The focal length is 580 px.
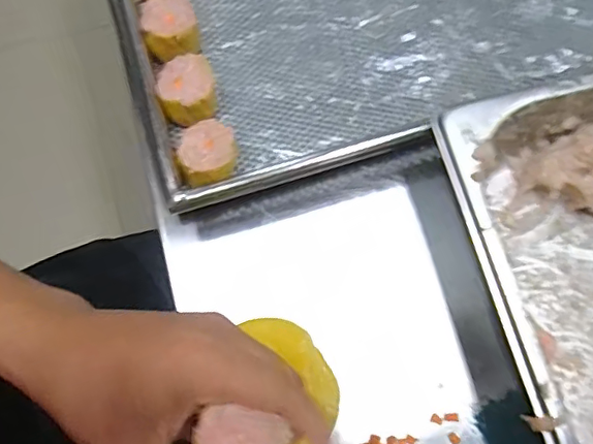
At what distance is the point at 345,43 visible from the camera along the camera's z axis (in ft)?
1.357

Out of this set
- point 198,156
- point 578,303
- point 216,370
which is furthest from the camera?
point 578,303

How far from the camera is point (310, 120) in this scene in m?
0.395

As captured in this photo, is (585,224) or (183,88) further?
(585,224)

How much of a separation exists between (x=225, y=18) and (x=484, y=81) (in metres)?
0.191

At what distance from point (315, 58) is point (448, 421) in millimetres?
263

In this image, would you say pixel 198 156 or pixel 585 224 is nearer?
pixel 198 156

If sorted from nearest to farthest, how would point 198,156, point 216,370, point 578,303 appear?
point 216,370, point 198,156, point 578,303

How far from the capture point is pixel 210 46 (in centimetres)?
41.3

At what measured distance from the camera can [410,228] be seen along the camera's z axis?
40.4 centimetres

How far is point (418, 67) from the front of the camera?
403mm

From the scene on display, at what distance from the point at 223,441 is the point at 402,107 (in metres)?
0.246

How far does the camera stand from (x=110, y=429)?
0.820 ft

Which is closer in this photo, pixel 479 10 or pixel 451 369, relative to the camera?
pixel 451 369

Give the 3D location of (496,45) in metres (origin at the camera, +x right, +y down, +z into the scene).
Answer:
(0.142, -0.125, 0.409)

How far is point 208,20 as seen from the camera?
421 mm

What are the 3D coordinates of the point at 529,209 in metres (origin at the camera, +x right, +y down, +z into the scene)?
(0.165, -0.009, 0.409)

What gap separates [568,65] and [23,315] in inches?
14.56

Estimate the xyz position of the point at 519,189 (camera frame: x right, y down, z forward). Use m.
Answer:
(0.158, -0.023, 0.409)

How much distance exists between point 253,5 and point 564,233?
27.7 cm

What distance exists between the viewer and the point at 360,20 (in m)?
0.419

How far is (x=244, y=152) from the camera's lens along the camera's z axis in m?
0.387

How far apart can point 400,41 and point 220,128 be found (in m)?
0.149
